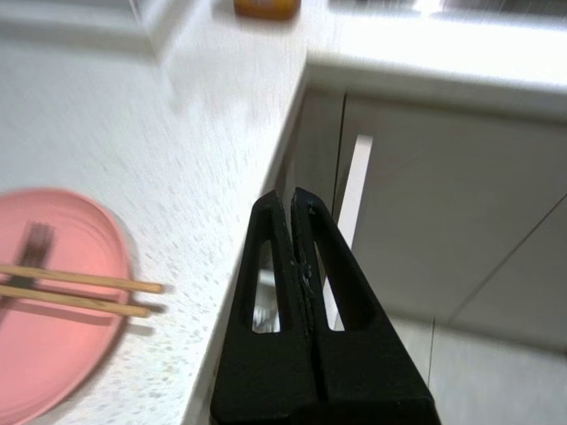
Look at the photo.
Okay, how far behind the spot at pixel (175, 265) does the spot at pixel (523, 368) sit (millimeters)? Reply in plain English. Estimated 721 millimeters.
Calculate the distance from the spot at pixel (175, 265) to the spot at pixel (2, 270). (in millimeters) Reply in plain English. About 136 millimeters apart.
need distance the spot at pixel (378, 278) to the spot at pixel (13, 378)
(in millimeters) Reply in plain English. About 831 millimeters.
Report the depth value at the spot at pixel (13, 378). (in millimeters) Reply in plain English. Roughly 286 millimeters.
